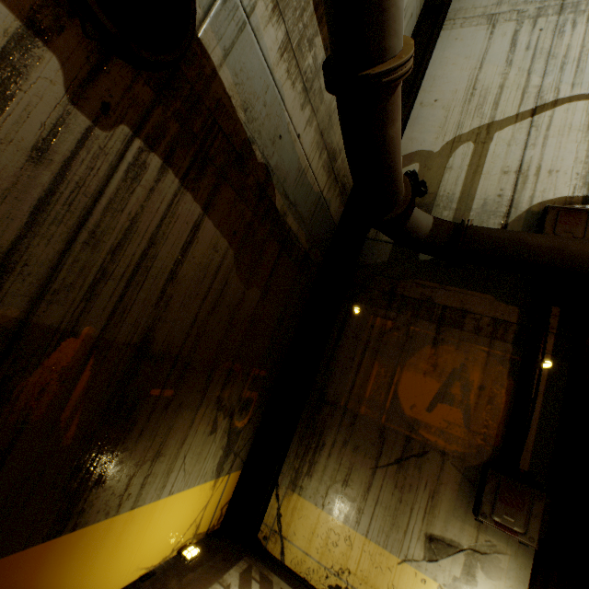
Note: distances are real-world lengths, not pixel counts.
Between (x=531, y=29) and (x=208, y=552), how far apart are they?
31.6 feet

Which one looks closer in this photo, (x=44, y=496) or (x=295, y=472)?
(x=44, y=496)

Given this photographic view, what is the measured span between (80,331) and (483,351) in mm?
4383

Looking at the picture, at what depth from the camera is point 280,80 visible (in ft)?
9.40

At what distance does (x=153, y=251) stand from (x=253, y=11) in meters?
2.10

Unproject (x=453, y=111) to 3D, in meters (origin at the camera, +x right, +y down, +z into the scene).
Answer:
(2.85, -3.28, 5.29)

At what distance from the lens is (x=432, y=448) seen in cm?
374

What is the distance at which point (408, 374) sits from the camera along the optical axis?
4.12 m

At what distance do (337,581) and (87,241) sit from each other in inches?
182

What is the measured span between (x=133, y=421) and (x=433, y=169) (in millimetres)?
5526

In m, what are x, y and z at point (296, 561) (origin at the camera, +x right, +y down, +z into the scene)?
(0.03, 3.49, 3.84)

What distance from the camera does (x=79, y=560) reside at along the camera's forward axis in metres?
2.25

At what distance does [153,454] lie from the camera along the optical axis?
2645mm

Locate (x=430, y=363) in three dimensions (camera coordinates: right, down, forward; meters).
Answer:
(1.87, 0.96, 4.06)

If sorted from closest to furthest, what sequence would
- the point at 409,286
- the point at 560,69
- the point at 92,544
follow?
the point at 92,544 < the point at 409,286 < the point at 560,69

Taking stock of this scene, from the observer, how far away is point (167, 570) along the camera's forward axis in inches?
121

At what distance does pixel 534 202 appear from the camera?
14.1ft

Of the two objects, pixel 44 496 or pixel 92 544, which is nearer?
pixel 44 496

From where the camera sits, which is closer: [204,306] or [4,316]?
[4,316]

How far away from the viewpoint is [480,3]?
5906 mm

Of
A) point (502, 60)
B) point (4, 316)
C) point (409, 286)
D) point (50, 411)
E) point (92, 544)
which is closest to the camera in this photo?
point (4, 316)

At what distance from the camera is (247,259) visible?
3.12 meters

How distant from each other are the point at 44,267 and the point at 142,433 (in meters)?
1.59
